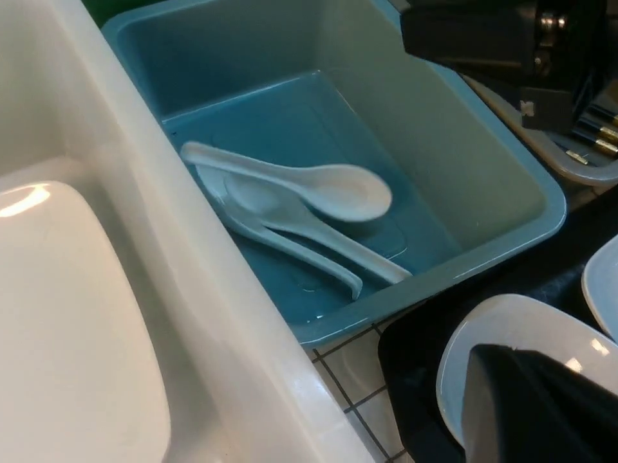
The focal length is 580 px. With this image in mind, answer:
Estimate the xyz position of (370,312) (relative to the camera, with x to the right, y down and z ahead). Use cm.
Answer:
(3.4, 4.5, 32.4)

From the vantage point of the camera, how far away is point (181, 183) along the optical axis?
0.956 feet

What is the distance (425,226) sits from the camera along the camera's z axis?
46.8 centimetres

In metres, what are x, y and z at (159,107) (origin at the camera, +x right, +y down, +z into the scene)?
(-0.128, -0.107, 0.498)

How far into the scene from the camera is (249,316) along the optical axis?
10.02 inches

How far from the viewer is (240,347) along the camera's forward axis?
0.838 ft

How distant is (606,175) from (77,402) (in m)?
0.368

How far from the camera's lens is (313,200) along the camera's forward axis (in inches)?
17.84

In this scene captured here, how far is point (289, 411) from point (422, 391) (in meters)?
0.166

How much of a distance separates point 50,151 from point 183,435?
241 millimetres

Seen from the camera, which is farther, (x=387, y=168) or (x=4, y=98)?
(x=387, y=168)

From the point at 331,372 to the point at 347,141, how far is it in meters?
0.212

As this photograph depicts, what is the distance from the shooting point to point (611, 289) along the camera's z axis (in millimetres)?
437

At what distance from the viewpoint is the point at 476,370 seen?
0.362ft

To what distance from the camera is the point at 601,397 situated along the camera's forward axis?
9.9cm

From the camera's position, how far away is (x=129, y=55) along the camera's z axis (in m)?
0.449

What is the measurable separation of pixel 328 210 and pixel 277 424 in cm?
22.9

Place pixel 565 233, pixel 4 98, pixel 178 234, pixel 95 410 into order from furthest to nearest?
pixel 565 233 > pixel 4 98 > pixel 95 410 > pixel 178 234

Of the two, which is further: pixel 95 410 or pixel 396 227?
pixel 396 227

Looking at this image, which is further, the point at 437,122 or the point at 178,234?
the point at 437,122

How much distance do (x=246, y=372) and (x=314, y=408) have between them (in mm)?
38

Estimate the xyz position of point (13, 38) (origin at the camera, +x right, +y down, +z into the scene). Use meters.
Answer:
(-0.191, -0.125, 0.375)

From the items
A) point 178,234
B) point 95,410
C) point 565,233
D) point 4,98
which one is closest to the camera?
point 178,234
